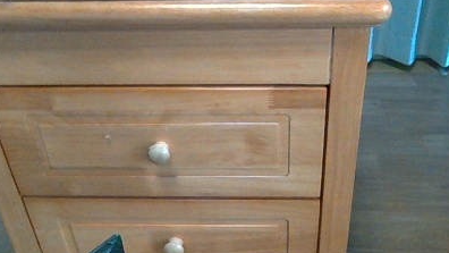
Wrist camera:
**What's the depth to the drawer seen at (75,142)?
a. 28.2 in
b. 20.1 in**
b

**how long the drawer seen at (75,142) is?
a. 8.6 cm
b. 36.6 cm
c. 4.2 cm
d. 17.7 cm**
b

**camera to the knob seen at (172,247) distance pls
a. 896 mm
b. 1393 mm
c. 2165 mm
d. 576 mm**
d

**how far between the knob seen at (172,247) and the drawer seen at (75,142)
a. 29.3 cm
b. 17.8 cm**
b

